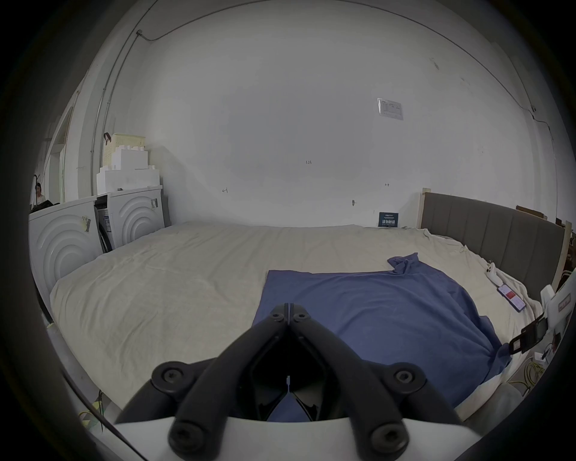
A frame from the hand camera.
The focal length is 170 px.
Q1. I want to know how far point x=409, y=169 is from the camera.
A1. 106.3 centimeters

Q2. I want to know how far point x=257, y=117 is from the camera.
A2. 106.9 centimeters

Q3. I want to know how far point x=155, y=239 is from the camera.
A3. 82.3 centimeters

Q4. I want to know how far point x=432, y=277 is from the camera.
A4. 45.4 centimeters

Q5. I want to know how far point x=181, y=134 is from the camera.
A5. 113.3 centimeters

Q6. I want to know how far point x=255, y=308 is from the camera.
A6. 38.3 centimeters

